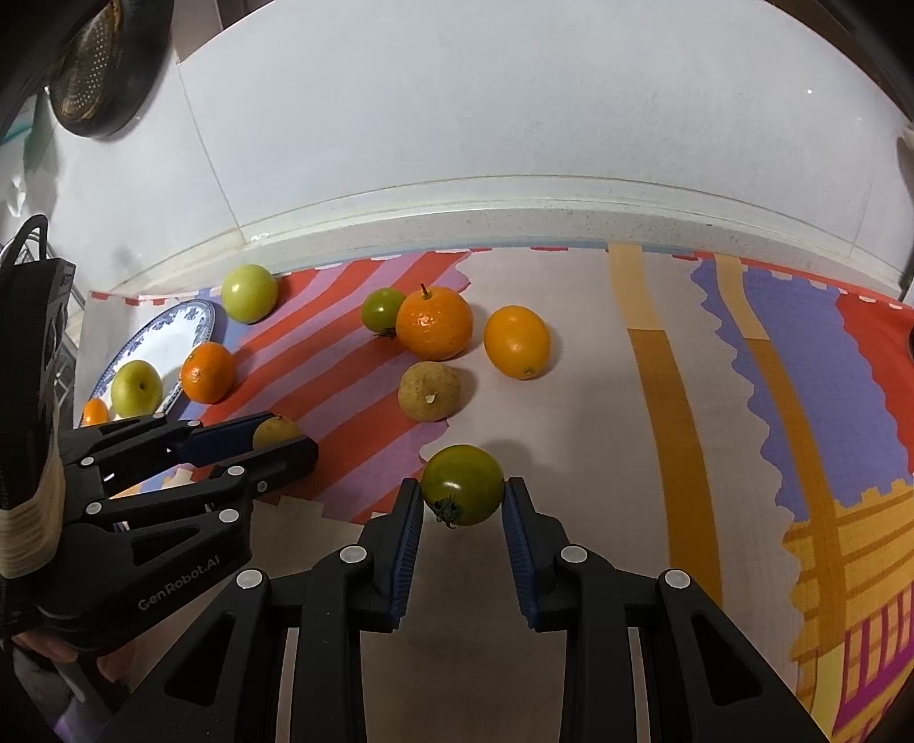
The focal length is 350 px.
Suppose the green apple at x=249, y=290 and the green tomato at x=461, y=483 swapped positions. From the camera's view, which side of the green apple would the green tomato at x=461, y=483 sit on, left or right?
left
A rope from the camera is just long enough to reach the green tomato at x=461, y=483. Would it reach the green apple too?
no
If the gripper were lined up over the green apple but meant to reach the green tomato at x=461, y=483, which way should it shift in the image, left or right?
right
Reading the picture downward from its upper edge, which comes last, the green apple or the green tomato at x=461, y=483?
the green tomato
If y coordinates were measured upward from the bottom edge of the photo, which of the green tomato at x=461, y=483 or the green apple would have the smaller y?
the green tomato
